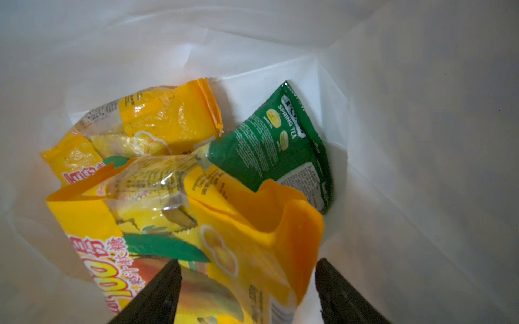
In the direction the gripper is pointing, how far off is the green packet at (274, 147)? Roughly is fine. 0.09 m
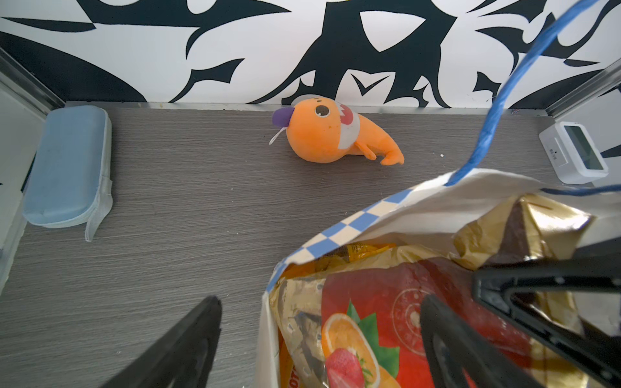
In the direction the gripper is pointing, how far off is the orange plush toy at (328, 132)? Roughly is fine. 0.27 m
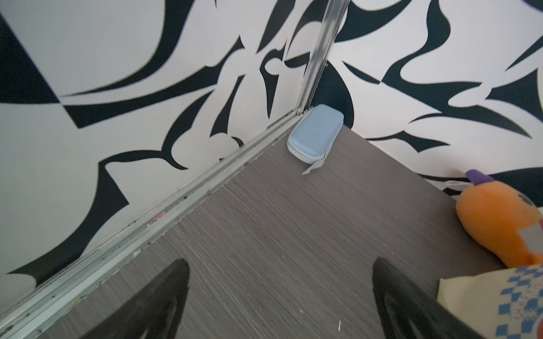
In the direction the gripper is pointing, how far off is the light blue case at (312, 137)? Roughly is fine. 0.31 m
